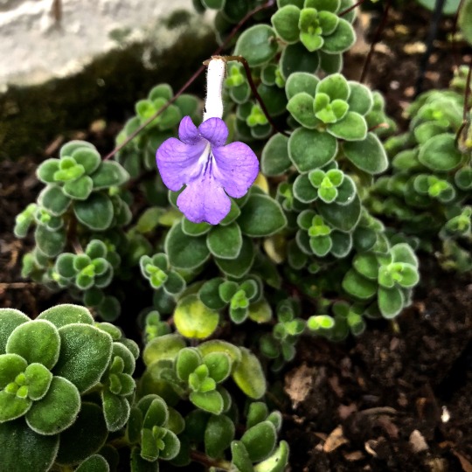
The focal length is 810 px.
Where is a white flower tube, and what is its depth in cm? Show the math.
Location: (214, 88)
Endpoints: (211, 117), (217, 58)
Size in the image = √((217 - 211)² + (117 - 58)²) = 59 px
Physical size ≈ 1.7 cm
Depth = focal length × physical size / size in the image = 810 × 1.7 / 59 = 23.3 cm
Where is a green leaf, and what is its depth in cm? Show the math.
Location: (83, 355)
Endpoints: (79, 390), (86, 324)
Size in the image = √((86 - 79)² + (390 - 324)²) = 66 px
Physical size ≈ 1.8 cm
Depth = focal length × physical size / size in the image = 810 × 1.8 / 66 = 22.1 cm
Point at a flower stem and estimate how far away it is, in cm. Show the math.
Location: (256, 92)
Endpoints: (236, 56), (285, 135)
Size in the image = √((285 - 236)² + (135 - 56)²) = 93 px
Physical size ≈ 2.8 cm
Depth = focal length × physical size / size in the image = 810 × 2.8 / 93 = 24.4 cm
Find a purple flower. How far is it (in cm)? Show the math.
Location: (206, 169)
Endpoints: (183, 117), (225, 215)
Size in the image = √((225 - 183)² + (215 - 117)²) = 107 px
Physical size ≈ 3.1 cm
Depth = focal length × physical size / size in the image = 810 × 3.1 / 107 = 23.5 cm
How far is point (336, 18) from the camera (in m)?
0.269
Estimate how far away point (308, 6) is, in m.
0.269
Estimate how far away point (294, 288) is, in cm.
31.0
